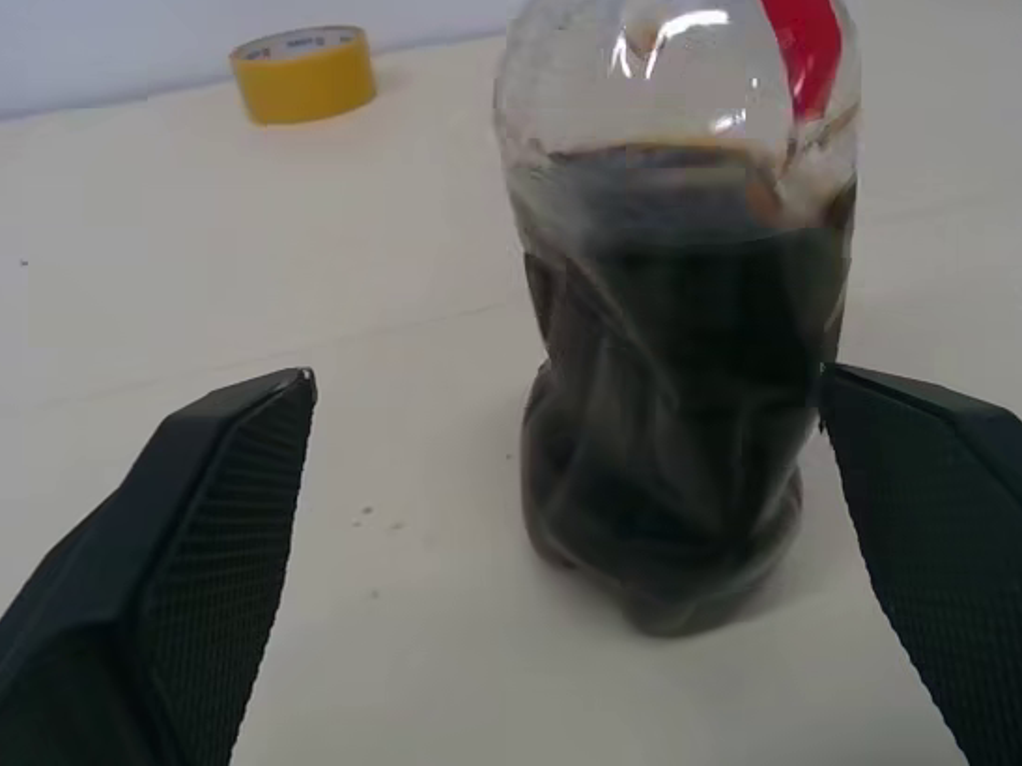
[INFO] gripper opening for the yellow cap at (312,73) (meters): 0.084
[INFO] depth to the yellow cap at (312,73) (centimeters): 46.8
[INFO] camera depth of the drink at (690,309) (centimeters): 10.0
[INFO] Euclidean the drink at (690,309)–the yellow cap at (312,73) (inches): 16.7
